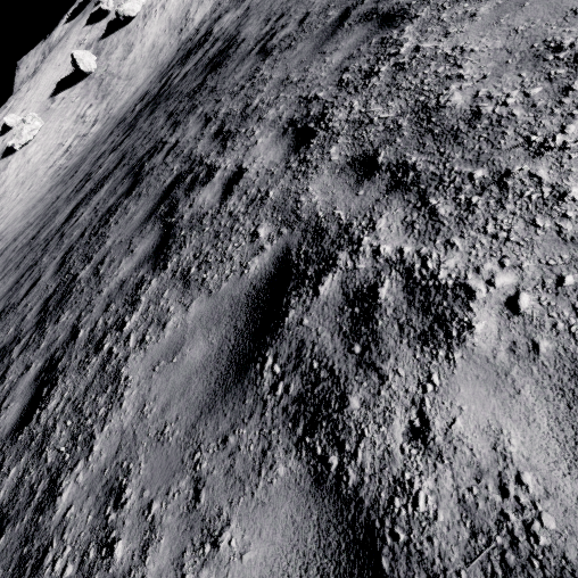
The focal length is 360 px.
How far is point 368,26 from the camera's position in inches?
193

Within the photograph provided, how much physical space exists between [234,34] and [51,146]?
81.7 ft

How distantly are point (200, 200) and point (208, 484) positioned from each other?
11.6 ft

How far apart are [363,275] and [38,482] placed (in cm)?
303

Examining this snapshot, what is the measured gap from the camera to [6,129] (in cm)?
3794

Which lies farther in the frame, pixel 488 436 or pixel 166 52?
pixel 166 52

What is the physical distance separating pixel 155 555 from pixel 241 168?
152 inches

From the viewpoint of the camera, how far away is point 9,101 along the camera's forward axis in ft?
140

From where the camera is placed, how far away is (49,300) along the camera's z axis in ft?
20.0

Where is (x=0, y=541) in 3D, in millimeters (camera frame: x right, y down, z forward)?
(-2144, 1864, 2792)

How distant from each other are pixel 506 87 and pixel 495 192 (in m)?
1.05

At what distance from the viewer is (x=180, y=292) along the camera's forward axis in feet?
11.4

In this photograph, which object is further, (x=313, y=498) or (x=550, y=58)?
(x=550, y=58)

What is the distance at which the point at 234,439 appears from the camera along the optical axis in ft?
6.77

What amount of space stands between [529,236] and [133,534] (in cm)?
262

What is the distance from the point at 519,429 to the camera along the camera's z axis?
54.0 inches

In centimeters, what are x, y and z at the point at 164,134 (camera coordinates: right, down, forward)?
(-325, -403, 925)

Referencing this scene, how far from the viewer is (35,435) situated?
3.47 meters

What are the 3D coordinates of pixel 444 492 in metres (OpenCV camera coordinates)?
(0.57, 0.74, 1.39)

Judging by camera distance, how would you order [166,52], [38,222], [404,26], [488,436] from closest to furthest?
[488,436]
[404,26]
[38,222]
[166,52]

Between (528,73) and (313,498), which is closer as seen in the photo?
(313,498)

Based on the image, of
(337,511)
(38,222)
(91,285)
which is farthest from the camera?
(38,222)

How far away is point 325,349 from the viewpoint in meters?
2.06
